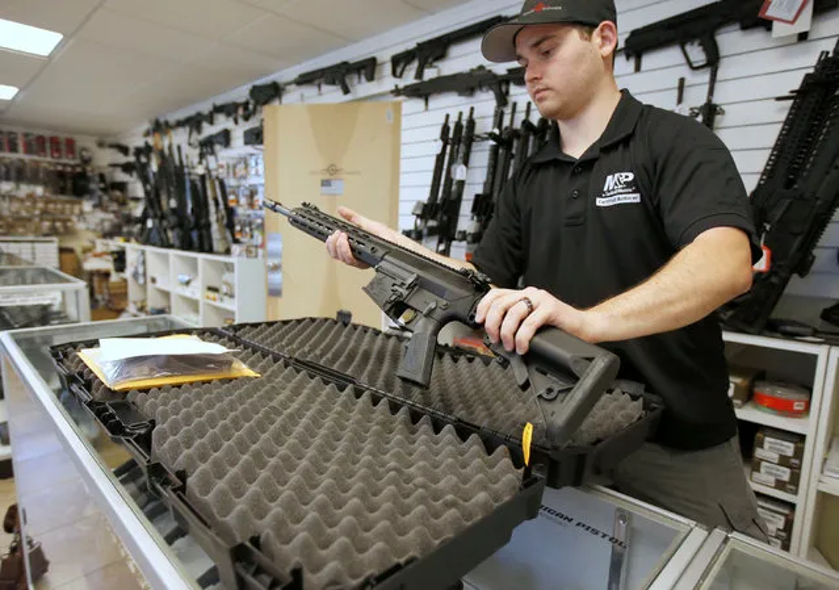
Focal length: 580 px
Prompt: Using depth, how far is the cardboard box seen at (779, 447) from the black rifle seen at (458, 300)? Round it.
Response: Approx. 50 in

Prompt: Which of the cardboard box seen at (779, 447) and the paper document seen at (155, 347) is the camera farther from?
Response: The cardboard box

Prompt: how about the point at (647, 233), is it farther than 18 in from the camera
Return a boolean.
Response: True

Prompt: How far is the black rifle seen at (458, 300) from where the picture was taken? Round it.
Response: Approx. 37 in

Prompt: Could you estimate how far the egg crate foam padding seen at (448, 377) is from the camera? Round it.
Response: Approx. 44 in

